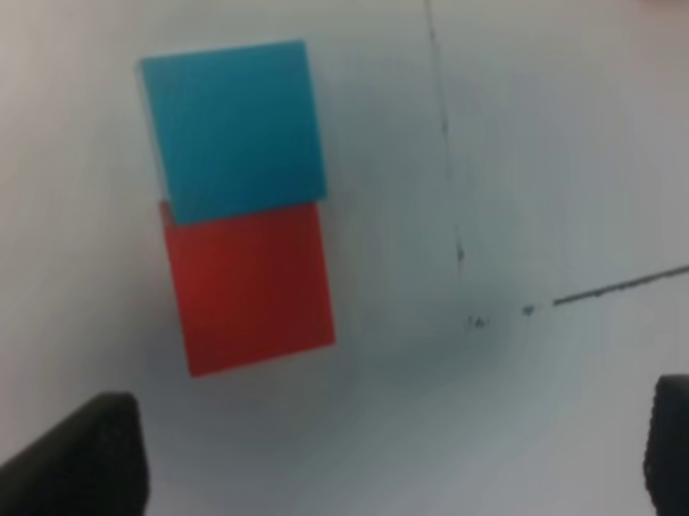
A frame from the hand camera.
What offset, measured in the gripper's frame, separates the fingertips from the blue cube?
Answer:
left: 3.5 centimetres, up: 3.6 centimetres, forward: 8.3 centimetres
